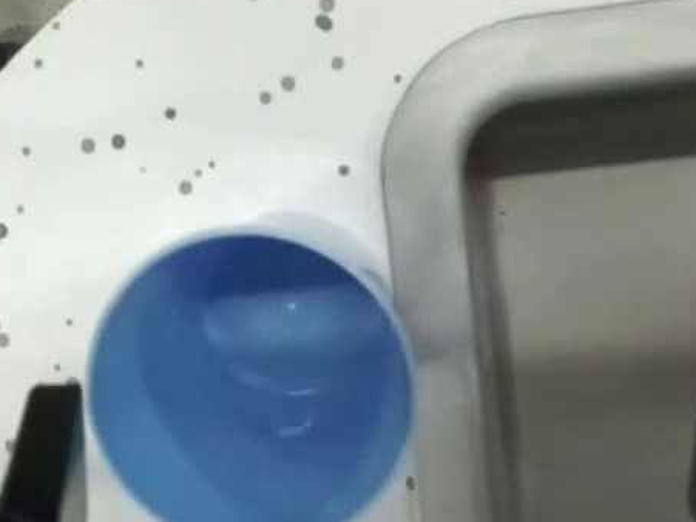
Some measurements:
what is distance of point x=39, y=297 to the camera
24cm
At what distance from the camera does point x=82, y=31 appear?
23cm
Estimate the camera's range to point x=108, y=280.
24cm
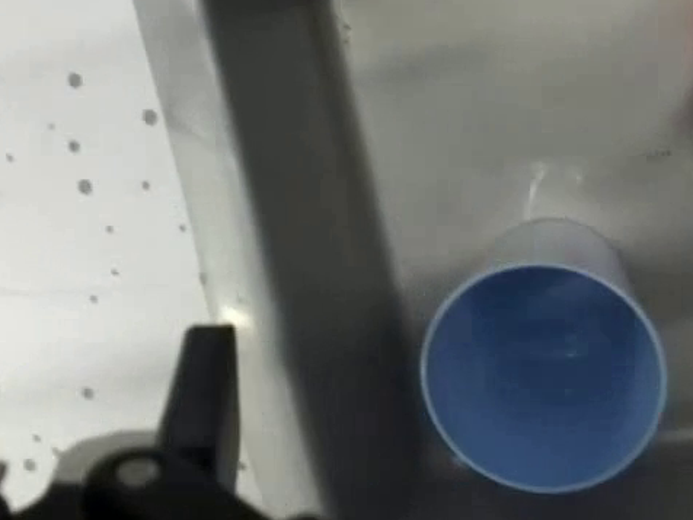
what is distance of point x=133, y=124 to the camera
23cm
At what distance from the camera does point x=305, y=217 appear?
24cm
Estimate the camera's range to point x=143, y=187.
23cm
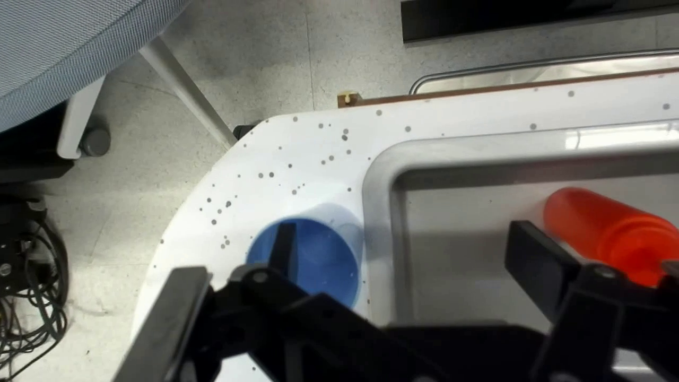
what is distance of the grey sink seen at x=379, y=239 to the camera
22cm
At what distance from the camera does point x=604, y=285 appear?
10cm
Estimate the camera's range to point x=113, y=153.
90cm
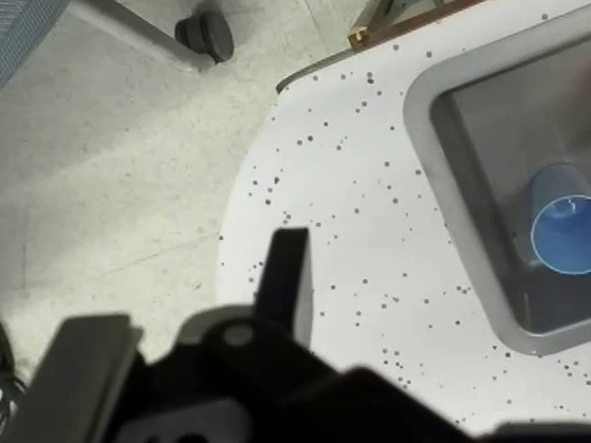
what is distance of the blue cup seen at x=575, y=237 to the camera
44cm
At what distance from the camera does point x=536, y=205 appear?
45cm
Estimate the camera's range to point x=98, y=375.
10cm
